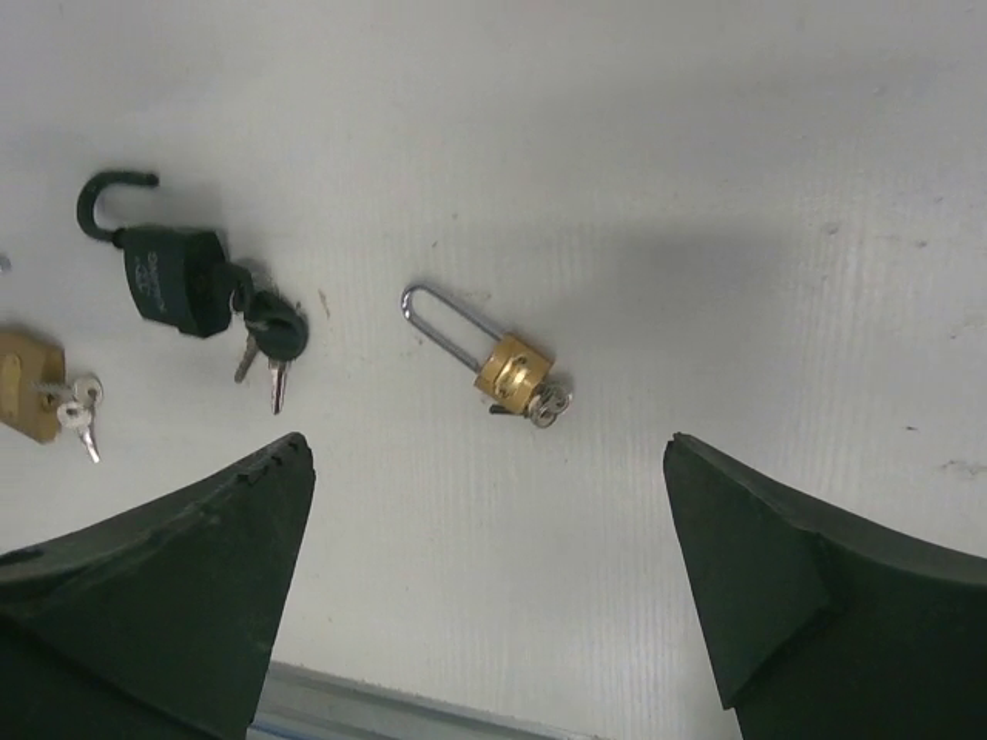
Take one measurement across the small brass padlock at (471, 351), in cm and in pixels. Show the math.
True span ≈ 9.3 cm
Edge pixels: (403, 304), (560, 412)
Apparent span = √((560 − 403)² + (412 − 304)²) = 191 px
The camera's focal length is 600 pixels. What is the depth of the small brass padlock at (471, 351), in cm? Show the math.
Distance from the camera = focal length × true span ÷ apparent span = 600 × 9.3 ÷ 191 = 29.2 cm
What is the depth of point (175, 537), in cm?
8.4
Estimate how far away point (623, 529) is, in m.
0.28
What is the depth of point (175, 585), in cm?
8.4
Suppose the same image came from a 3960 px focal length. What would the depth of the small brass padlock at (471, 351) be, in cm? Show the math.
Distance from the camera = focal length × true span ÷ apparent span = 3960 × 9.3 ÷ 191 = 192.8 cm
